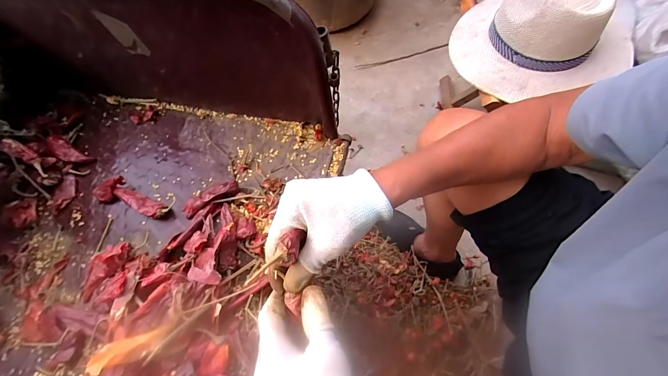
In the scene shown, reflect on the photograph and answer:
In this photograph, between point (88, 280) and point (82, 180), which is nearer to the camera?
point (88, 280)

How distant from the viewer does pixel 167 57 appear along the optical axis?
41.4 cm

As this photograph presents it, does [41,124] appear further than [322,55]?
Yes

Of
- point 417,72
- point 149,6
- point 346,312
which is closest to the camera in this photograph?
point 149,6

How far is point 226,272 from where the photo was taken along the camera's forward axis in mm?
366

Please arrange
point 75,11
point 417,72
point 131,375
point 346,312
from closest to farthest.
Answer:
point 131,375, point 75,11, point 346,312, point 417,72

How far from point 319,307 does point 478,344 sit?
55.9cm

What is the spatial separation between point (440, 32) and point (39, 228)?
1198mm

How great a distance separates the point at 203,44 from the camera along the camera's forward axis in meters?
0.373

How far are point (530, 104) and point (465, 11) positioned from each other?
52.5 cm

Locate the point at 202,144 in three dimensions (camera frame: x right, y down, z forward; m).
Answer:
(-0.205, -0.068, 0.475)

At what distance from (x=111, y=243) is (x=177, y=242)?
0.115 m

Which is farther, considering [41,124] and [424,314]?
[424,314]

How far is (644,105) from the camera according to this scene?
237 millimetres

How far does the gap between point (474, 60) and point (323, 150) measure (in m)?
0.438

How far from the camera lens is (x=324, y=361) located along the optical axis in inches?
9.50

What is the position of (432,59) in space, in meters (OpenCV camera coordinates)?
(0.339, -0.442, 1.054)

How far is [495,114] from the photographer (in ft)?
1.054

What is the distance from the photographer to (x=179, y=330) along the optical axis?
0.311 m

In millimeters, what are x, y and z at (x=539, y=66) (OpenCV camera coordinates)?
(399, -236, 594)

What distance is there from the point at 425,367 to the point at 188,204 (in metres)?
0.536

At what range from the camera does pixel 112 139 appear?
494 millimetres

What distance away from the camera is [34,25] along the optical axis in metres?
0.413
